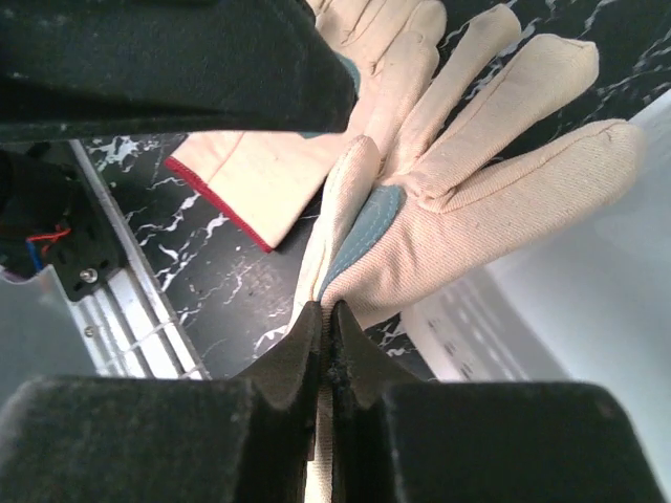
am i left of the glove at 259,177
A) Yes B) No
B) No
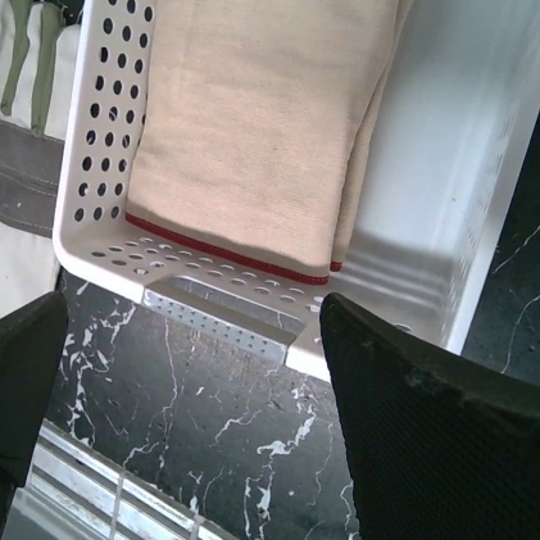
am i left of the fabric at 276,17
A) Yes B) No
A) Yes
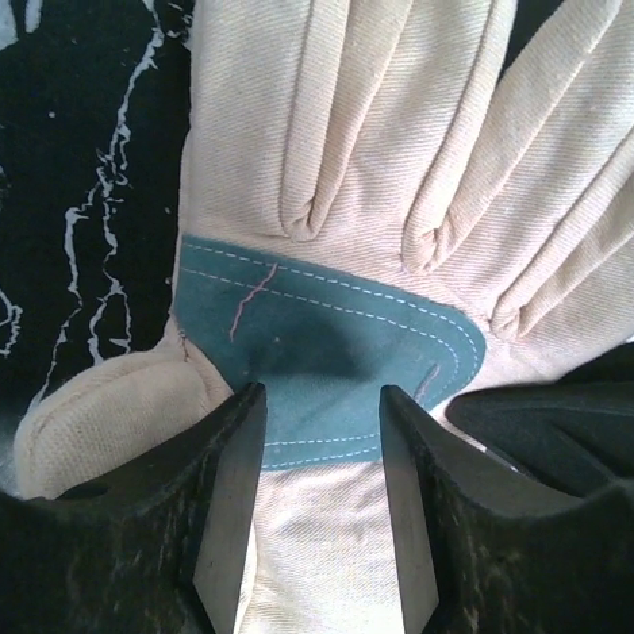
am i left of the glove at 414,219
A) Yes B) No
A) Yes
